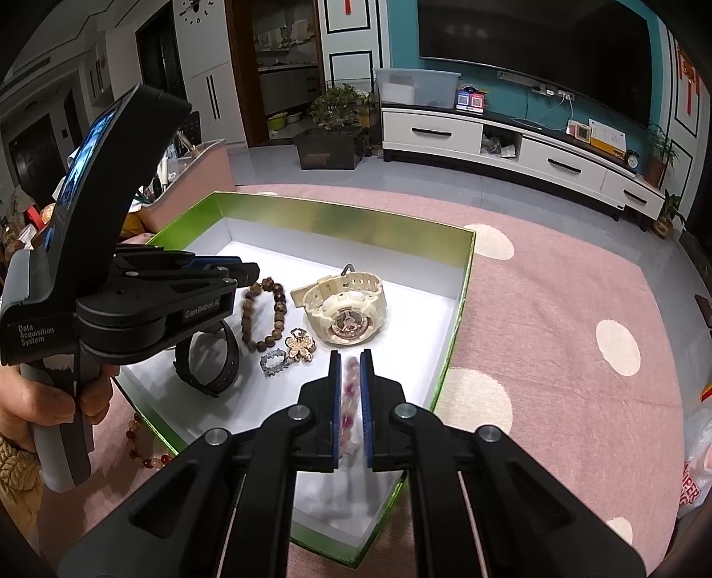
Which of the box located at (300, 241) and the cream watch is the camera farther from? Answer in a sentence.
Comparing how far the box located at (300, 241) and the cream watch are from the camera, the farther is the box.
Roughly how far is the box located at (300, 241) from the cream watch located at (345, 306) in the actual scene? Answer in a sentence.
distance from the box located at (300, 241) to the cream watch located at (345, 306) is roughly 110mm
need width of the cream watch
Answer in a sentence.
The cream watch has a width of 57mm.
